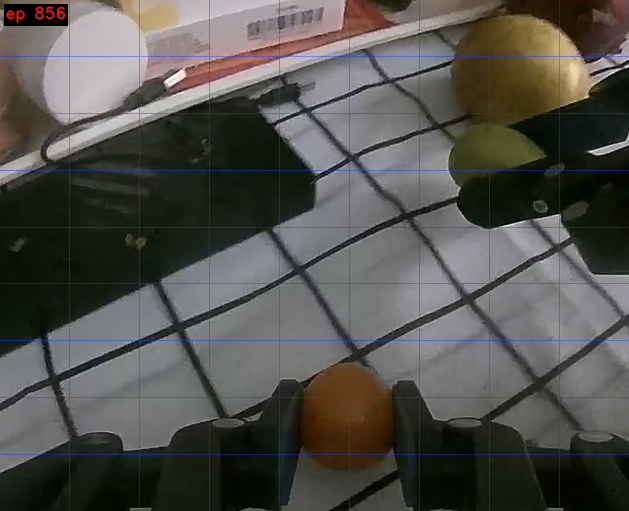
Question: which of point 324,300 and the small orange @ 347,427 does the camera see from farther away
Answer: Of the pair point 324,300 and the small orange @ 347,427, the one farther out is point 324,300.

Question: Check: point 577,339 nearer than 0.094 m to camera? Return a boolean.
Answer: false

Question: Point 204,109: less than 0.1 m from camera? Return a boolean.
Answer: false

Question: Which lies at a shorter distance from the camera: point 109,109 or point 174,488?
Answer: Of point 174,488 and point 109,109, the one nearer the lens is point 174,488.

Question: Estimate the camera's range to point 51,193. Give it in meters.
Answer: The estimated depth of point 51,193 from the camera is 0.218 m.

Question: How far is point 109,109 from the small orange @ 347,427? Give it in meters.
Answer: distance from point 109,109 to the small orange @ 347,427 is roughly 0.181 m

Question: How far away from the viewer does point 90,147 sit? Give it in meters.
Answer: Point 90,147 lies at roughly 0.234 m from the camera.

